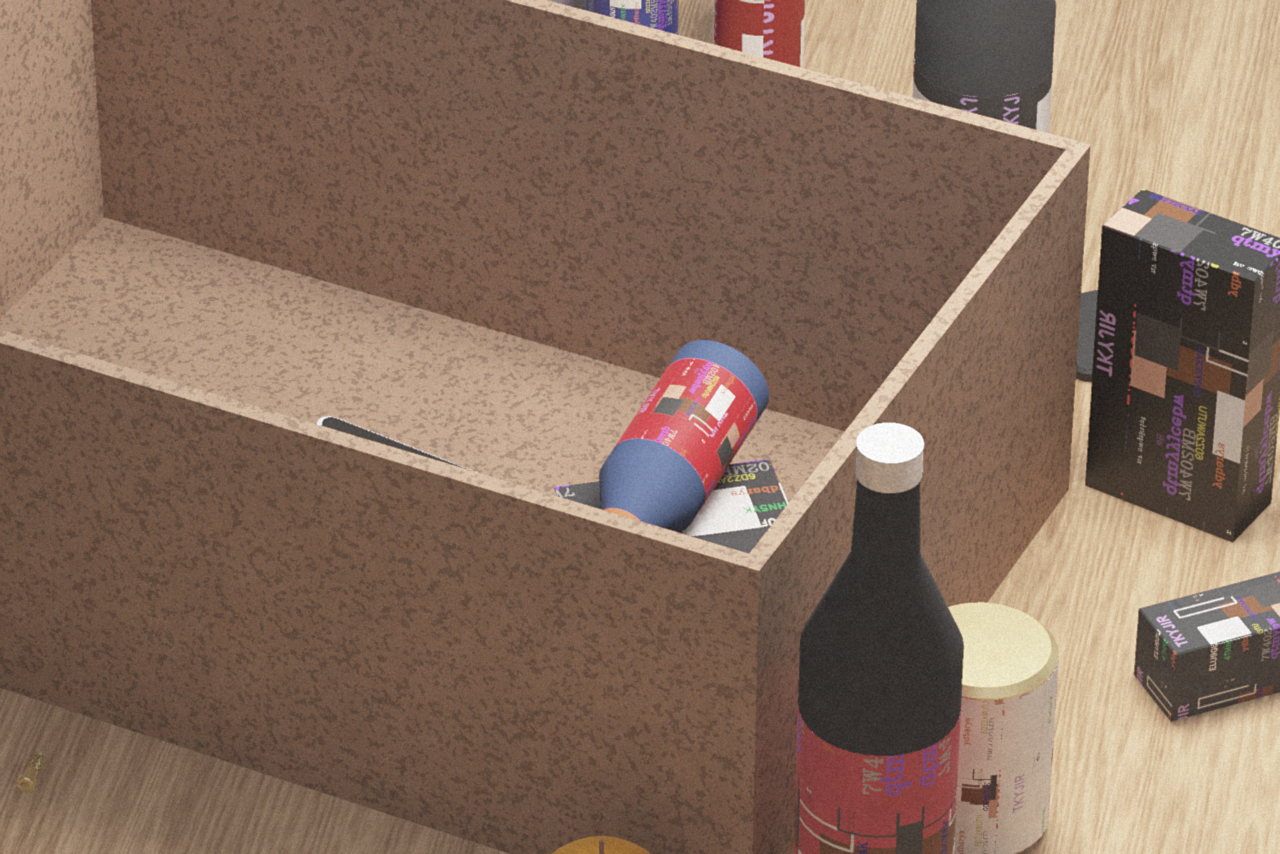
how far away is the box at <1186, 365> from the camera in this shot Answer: 2.94 m.
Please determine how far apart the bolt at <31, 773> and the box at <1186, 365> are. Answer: 0.63 m.
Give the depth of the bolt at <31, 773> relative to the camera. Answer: 2.81 m.
